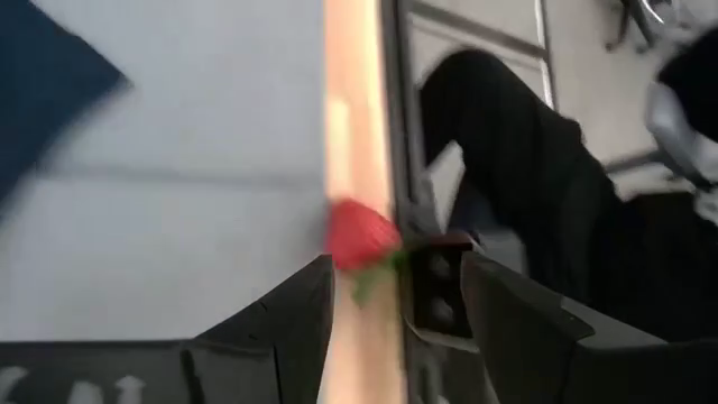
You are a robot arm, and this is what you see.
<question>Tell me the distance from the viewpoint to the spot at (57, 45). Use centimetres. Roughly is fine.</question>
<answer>~13 cm</answer>
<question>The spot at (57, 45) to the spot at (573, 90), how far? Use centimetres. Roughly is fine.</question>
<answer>~185 cm</answer>
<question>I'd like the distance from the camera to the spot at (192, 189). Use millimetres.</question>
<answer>~143 mm</answer>
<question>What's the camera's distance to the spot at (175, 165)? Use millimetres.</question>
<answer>~141 mm</answer>
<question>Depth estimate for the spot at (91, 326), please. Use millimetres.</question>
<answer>~122 mm</answer>
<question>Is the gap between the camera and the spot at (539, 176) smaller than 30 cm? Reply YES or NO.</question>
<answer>NO</answer>
